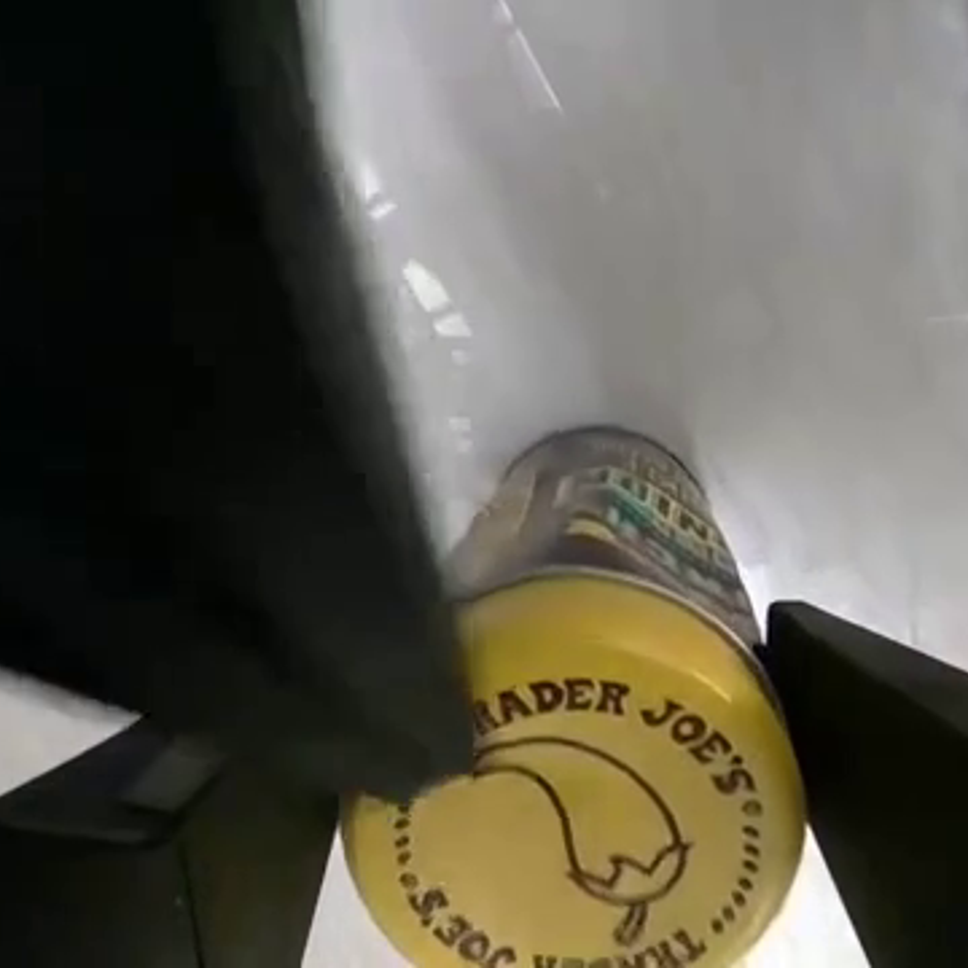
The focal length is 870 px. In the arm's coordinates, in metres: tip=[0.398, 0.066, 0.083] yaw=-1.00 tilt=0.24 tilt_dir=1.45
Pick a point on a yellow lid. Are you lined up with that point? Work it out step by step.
Yellow lid: pixel (584, 791)
Going straight down, the gripper lands at: (577, 634)
Offset right in the picture ≈ 0.003 m
Offset up in the picture ≈ -0.010 m
Picture right, in the arm's axes = (cos(yaw), sin(yaw)) = (cos(-1.00), sin(-1.00)) = (0.540, -0.841)
Picture up, in the arm's axes = (-sin(yaw), cos(yaw)) = (0.841, 0.540)
Move = offset right × picture right + offset up × picture up = 0.003 × (0.540, -0.841) + (-0.010) × (0.841, 0.540) = (-0.007, -0.008) m
Goal = tip + move = (0.398, 0.066) + (-0.007, -0.008) = (0.391, 0.058) m
Length of the move = √((-0.007)² + (-0.008)²) = 0.011 m
Lined up (within 0.02 m)? 0.011 < 0.02, so yes
